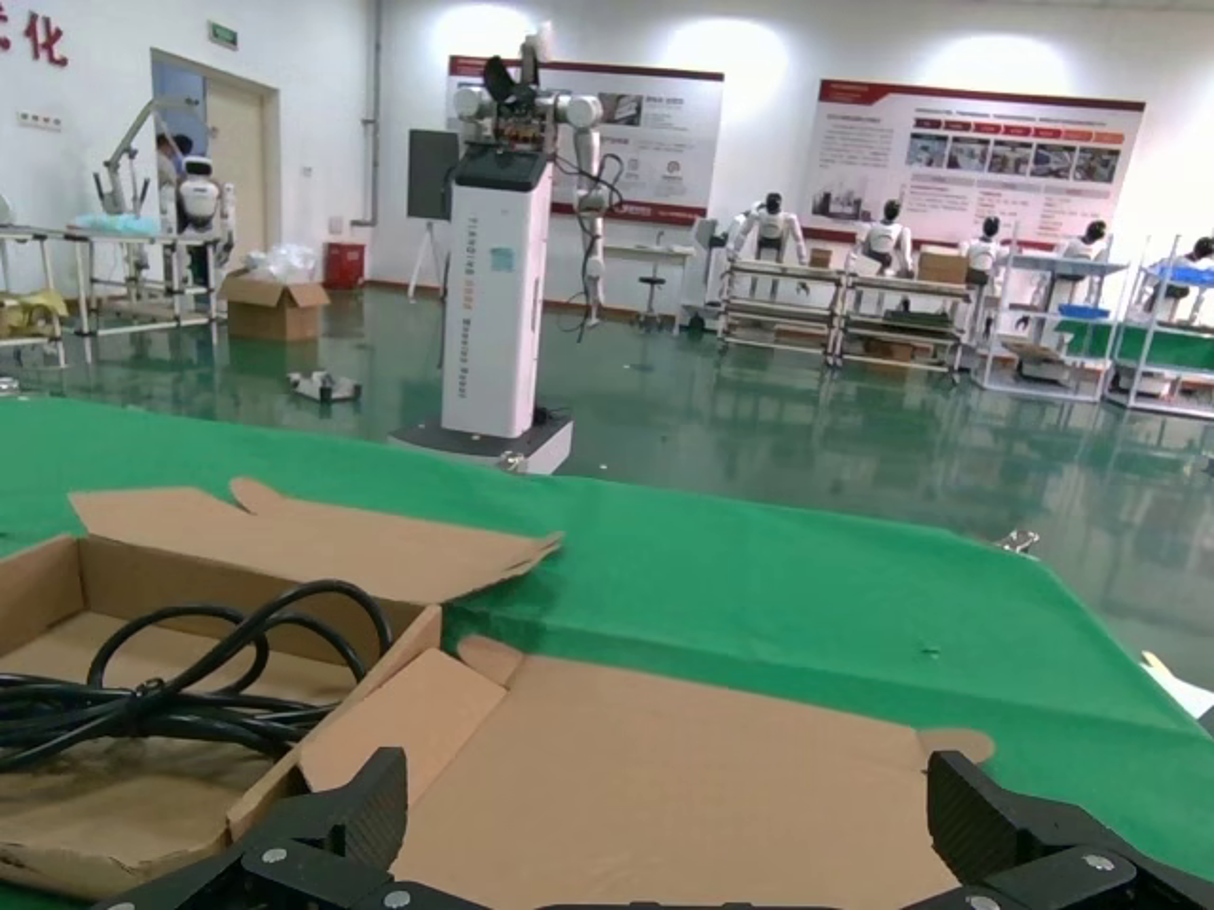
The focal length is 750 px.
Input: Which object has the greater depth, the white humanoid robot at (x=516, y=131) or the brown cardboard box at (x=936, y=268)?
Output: Comparing the brown cardboard box at (x=936, y=268) and the white humanoid robot at (x=516, y=131), the more distant object is the brown cardboard box.
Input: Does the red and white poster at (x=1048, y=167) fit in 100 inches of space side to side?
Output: Yes.
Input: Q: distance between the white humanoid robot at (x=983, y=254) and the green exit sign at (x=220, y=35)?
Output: The real-world distance between the white humanoid robot at (x=983, y=254) and the green exit sign at (x=220, y=35) is approximately 242.0 inches.
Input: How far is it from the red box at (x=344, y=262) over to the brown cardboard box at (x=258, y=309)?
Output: distance from the red box at (x=344, y=262) to the brown cardboard box at (x=258, y=309) is roughly 74.9 inches
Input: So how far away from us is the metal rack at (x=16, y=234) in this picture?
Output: The metal rack at (x=16, y=234) sits 149.8 inches from the camera.
